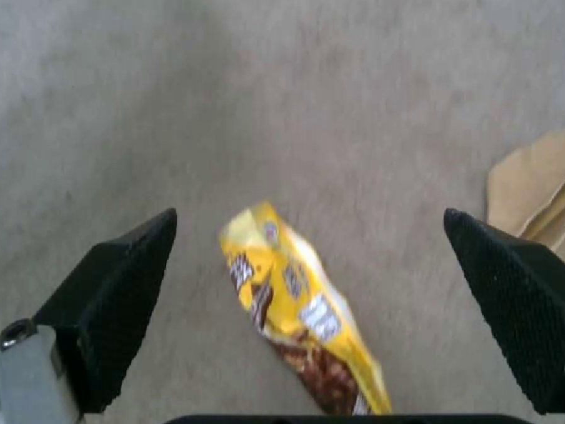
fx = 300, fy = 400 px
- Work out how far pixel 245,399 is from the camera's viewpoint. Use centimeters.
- Estimated at 25cm.
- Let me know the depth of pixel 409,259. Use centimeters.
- Estimated at 29cm.
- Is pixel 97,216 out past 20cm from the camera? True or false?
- true
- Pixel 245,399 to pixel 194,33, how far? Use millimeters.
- Roughly 299mm.
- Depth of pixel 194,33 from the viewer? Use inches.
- 14in or so.
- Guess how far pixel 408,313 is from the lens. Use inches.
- About 11in.
